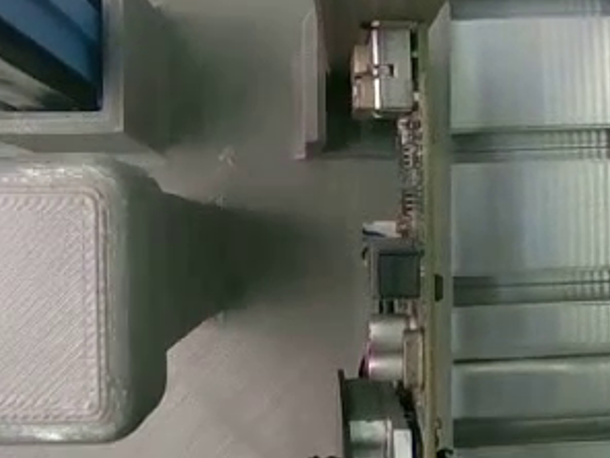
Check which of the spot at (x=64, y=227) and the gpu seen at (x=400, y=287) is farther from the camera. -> The gpu seen at (x=400, y=287).
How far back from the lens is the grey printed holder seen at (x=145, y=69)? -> 7.9 in.
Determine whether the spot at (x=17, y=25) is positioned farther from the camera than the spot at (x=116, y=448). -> No.
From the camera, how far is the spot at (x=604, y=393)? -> 8.8 in.
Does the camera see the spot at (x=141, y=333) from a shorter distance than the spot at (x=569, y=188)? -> Yes.
